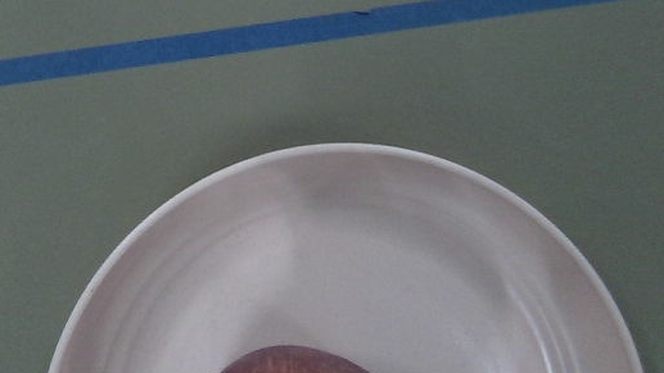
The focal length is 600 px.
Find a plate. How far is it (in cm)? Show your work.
Position in the image: (384, 256)
Endpoints: (77, 302), (613, 302)
Size in the image = 613 - 77 = 536 px
Real size ~ 17.5 cm
Distance from the camera = focal length * real size / size in the image = 600 * 17.5 / 536 = 19.6 cm
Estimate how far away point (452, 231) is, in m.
0.209
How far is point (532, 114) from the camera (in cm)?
22.2
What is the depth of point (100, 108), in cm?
22.2
